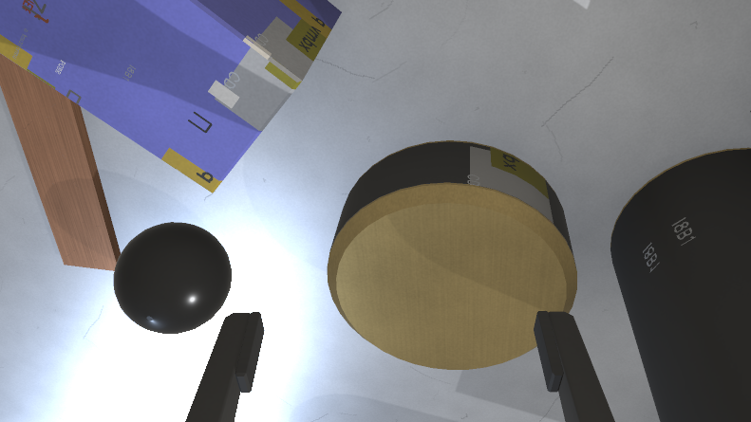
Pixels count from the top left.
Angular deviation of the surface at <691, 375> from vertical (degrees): 0°
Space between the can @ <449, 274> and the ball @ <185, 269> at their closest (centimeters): 4.3 centimeters
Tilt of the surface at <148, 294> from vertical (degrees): 64°
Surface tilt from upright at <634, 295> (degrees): 0°
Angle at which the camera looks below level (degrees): 53°
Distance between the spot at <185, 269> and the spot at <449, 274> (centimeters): 9.4 centimeters
